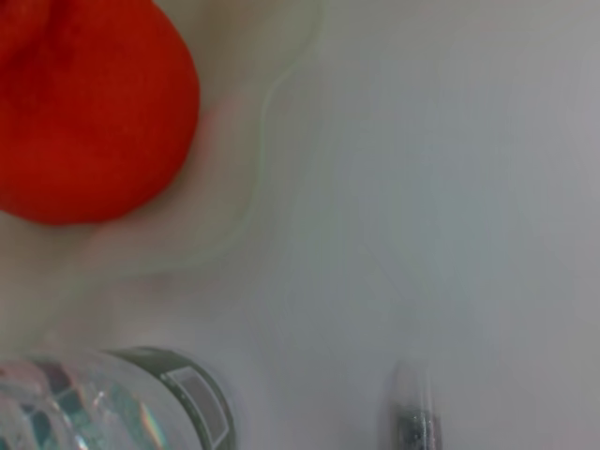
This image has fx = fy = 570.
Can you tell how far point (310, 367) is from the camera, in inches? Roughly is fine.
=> Estimated at 8 inches.
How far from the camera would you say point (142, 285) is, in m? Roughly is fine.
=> I'd say 0.21 metres.
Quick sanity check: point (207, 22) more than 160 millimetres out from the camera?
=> yes
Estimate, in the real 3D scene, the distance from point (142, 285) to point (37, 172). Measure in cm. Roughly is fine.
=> About 6 centimetres apart.
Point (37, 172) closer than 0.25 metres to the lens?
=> yes
